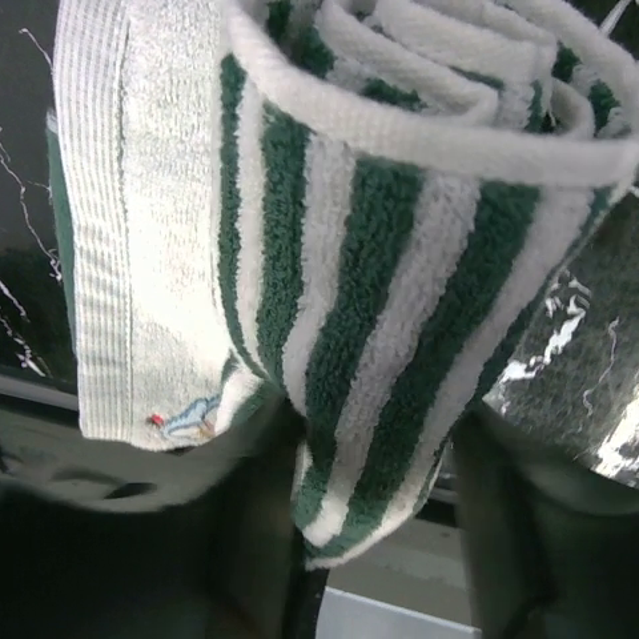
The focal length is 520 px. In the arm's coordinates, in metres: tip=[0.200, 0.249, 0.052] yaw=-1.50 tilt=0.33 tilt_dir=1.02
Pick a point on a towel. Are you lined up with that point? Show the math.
Towel: at (326, 203)
Where the gripper would land: (374, 393)
Offset right in the image ≈ 0.003 m
Offset up in the image ≈ 0.075 m
Image right, in the arm's axes = (cos(yaw), sin(yaw)) = (cos(-1.50), sin(-1.50)) = (0.071, -0.997)
Image up, in the arm's axes = (-sin(yaw), cos(yaw)) = (0.997, 0.071)
Move = offset right × image right + offset up × image up = 0.003 × (0.071, -0.997) + 0.075 × (0.997, 0.071) = (0.075, 0.002) m
Target = tip + move = (0.200, 0.249) + (0.075, 0.002) = (0.275, 0.251) m
Length of the move = √(0.075² + 0.002²) = 0.075 m
Lined up (within 0.02 m)? 0.075 ≥ 0.02, so no
